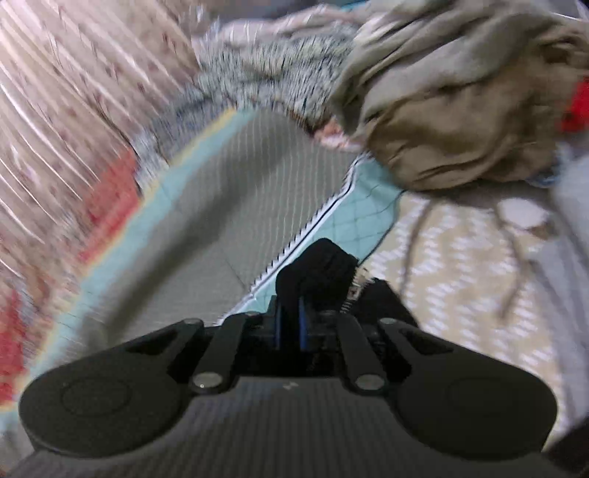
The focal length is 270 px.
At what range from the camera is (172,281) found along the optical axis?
1.341 feet

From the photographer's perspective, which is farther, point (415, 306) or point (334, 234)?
point (334, 234)

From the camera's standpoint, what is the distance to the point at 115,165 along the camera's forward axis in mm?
778

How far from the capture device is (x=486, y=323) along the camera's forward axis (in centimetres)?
15.5

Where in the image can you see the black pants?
(320, 268)

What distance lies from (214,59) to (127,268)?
0.671 m

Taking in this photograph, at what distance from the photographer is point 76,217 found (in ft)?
2.228

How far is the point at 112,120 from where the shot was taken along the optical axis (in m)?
0.858

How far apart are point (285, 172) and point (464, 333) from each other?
12.94 inches

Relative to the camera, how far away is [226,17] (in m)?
0.715

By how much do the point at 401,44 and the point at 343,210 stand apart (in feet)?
0.617

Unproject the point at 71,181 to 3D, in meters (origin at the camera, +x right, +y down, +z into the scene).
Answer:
(-0.897, -0.215, 0.851)

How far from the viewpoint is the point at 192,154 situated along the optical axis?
466 mm

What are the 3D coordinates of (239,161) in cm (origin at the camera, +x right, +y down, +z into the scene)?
(-8.0, -11.6, 42.5)

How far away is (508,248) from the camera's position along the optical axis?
0.161m

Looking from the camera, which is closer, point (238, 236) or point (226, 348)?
point (226, 348)

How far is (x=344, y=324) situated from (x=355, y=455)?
5.4 centimetres

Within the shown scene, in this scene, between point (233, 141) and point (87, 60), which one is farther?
point (87, 60)
